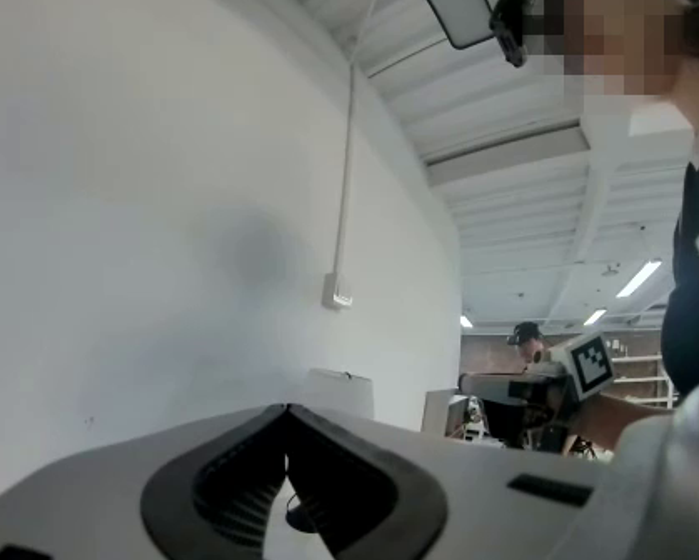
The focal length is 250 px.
1. Find the distance between the spot at pixel x=421, y=397 and the camera.
roughly 134 cm
2. Give the 3D distance separating the spot at pixel x=419, y=299 and the spot at pixel x=504, y=137.
roughly 133 cm
3. Which is the closer of the two, the spot at pixel x=404, y=169 or the spot at pixel x=297, y=399?
the spot at pixel x=297, y=399
